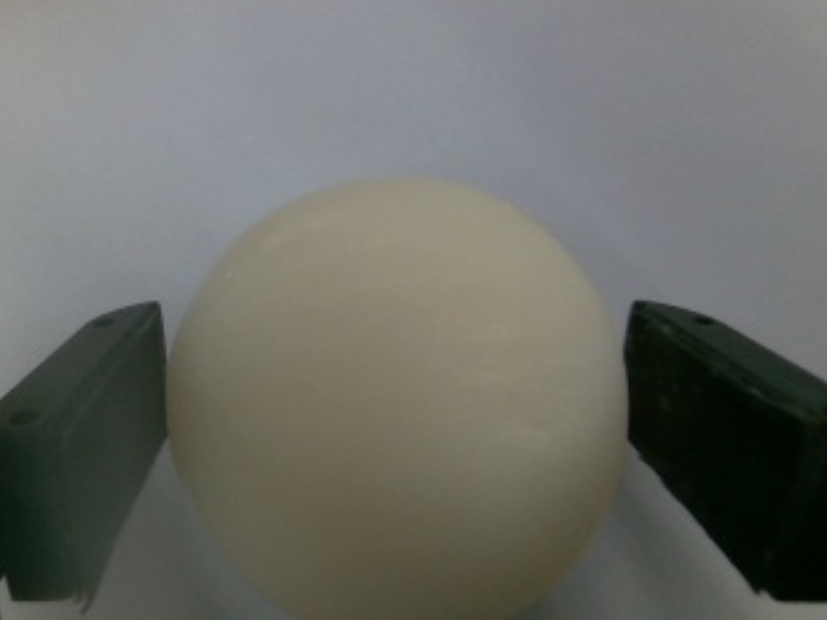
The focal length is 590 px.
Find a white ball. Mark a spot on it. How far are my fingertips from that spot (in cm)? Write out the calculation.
Where the fingertips would meet: pixel (386, 331), depth ~ 11.2 cm
White ball: pixel (398, 374), depth ~ 7.3 cm
Forward = object depth - fingertip depth = 7.3 - 11.2 = -3.9 cm
Right of the fingertips ~ -0.1 cm
Down from the fingertips ~ 0.3 cm
Distance = sqrt(forward**2 + right**2 + down**2) = sqrt((-3.9)**2 + (-0.1)**2 + 0.3**2) = 3.9 cm
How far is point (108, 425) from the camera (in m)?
0.072
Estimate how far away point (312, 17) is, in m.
0.123
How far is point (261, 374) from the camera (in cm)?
7.7
